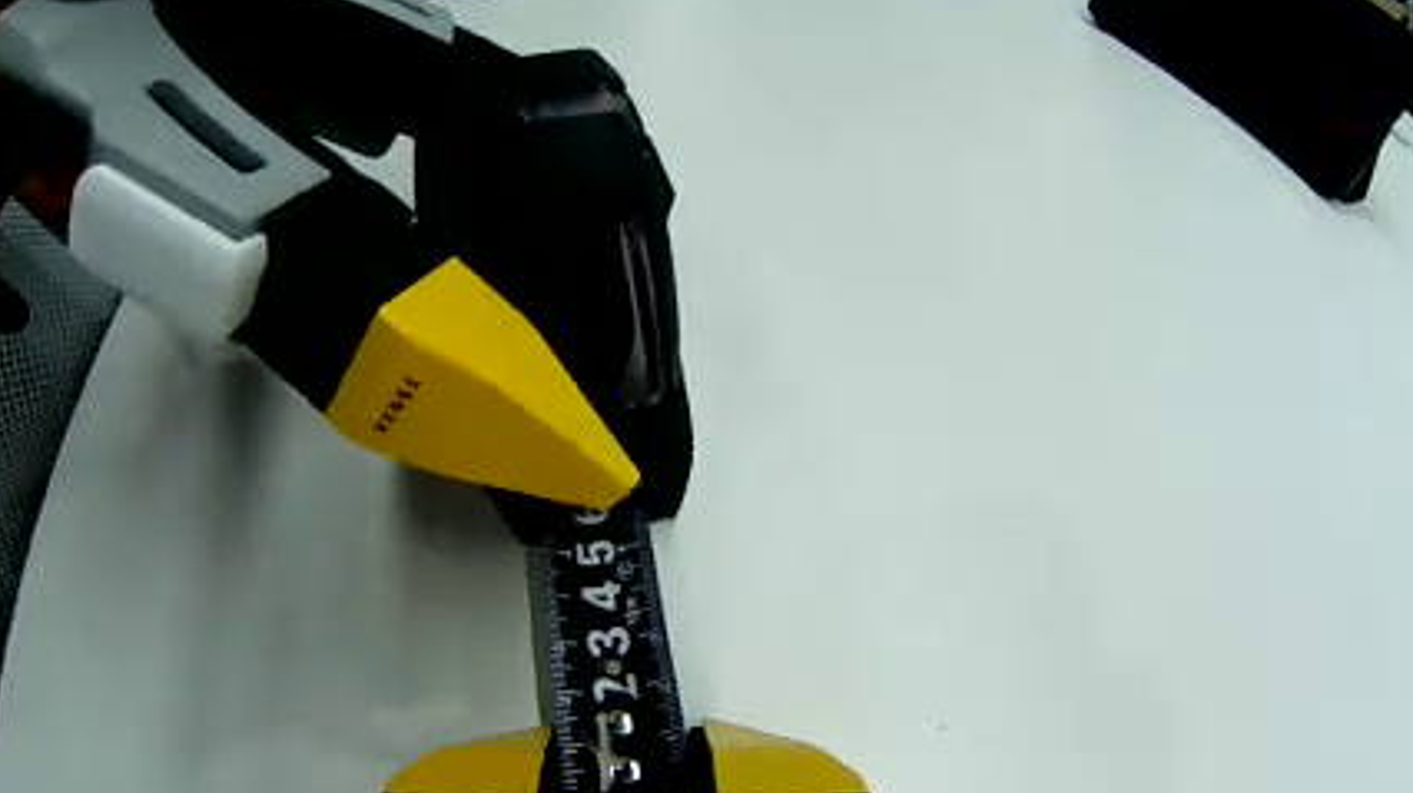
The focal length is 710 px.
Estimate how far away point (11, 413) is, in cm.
19.4
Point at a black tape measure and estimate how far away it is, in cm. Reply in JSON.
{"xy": [611, 688], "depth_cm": 11.9}
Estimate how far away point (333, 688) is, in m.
0.14
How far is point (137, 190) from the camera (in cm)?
8.3
